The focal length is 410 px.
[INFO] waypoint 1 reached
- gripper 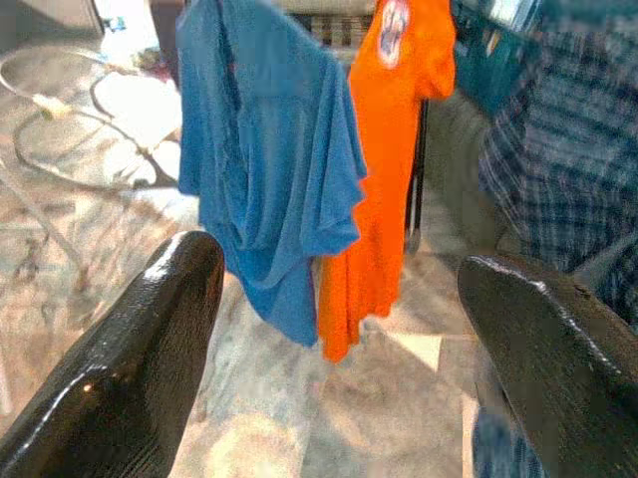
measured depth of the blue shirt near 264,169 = 54 cm.
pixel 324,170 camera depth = 46 cm.
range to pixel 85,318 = 101 cm.
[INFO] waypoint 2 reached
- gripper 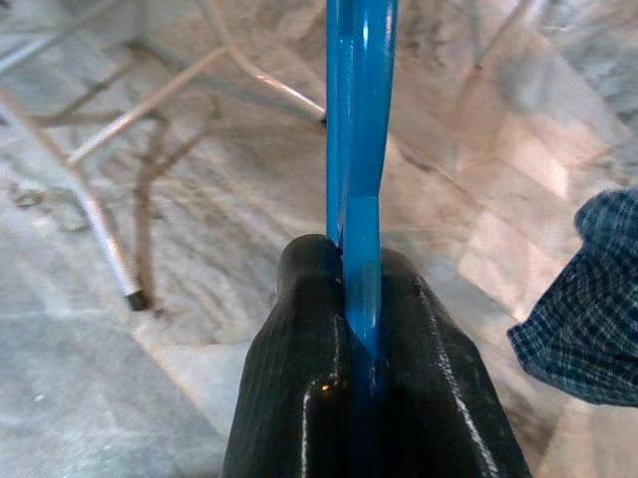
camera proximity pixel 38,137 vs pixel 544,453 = Pixel 38,137.
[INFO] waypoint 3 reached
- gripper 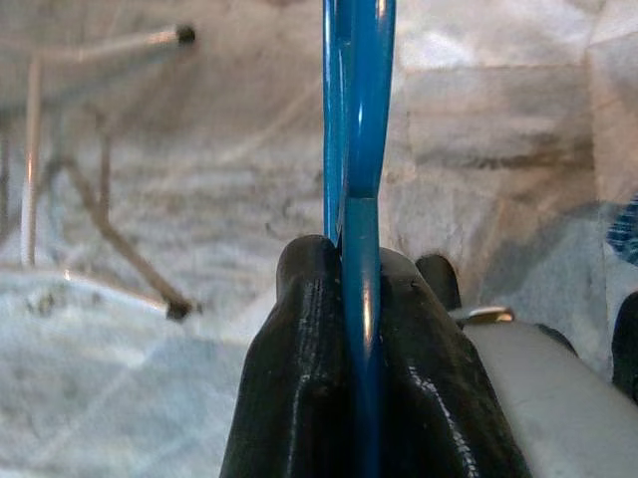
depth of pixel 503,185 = 63 cm.
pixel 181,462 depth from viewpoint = 71 cm.
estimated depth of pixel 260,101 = 70 cm.
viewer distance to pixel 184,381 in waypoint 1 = 7 cm.
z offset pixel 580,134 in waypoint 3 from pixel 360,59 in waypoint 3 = 55 cm.
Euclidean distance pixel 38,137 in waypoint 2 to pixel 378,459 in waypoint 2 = 69 cm.
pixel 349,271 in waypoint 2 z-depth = 7 cm.
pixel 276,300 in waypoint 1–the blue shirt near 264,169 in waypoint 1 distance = 26 cm.
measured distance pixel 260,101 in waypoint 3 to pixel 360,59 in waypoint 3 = 68 cm.
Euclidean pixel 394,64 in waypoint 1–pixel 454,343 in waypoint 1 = 74 cm.
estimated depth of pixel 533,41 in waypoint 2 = 96 cm.
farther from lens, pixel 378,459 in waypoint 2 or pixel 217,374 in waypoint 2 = Pixel 217,374 in waypoint 2.
